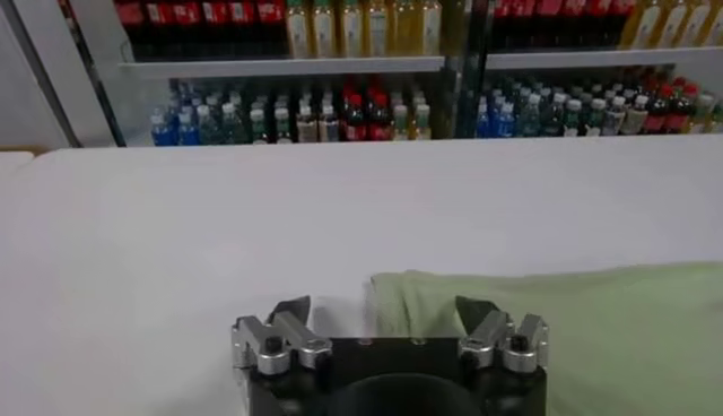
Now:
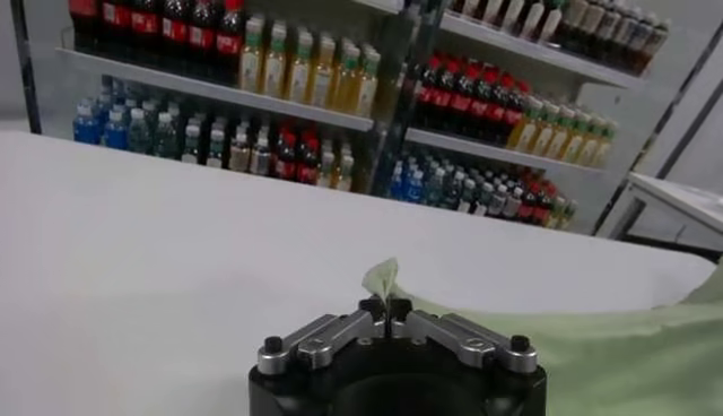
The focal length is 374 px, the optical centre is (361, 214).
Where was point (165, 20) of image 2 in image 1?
[205, 5]
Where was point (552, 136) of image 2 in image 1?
[687, 14]
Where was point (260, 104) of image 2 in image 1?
[317, 69]
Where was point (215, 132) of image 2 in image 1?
[278, 111]
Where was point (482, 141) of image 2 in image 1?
[585, 48]
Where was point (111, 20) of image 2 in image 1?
[157, 20]
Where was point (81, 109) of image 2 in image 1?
[155, 118]
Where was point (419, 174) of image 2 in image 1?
[509, 107]
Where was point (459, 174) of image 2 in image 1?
[558, 96]
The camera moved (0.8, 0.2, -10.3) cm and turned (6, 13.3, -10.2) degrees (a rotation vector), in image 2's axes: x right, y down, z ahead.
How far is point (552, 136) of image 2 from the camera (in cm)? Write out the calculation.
Same point in image 1: (687, 14)
Lens distortion: small
With the camera's turn undone = (687, 14) rotated by (-6, -13.3, 10.2) degrees = (570, 129)
Parallax in x = 570 - 552 = 18 px
Pixels from centre = 570 - 361 = 209 px
Depth = (focal length · move right - pixels from centre · move ahead) / parallax = (374 · 0.8 - 209 · (-10.3)) / 18 = (299.2 - (-2152.7)) / 18 = 2451.9 / 18 = 136.2 cm
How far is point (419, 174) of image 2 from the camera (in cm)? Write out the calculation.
Same point in image 1: (509, 107)
Lens distortion: small
With the camera's turn undone = (509, 107) rotated by (-6, -13.3, 10.2) degrees = (425, 172)
Parallax in x = 425 - 419 = 6 px, too small to triangulate
Depth ≈ 135.4 cm
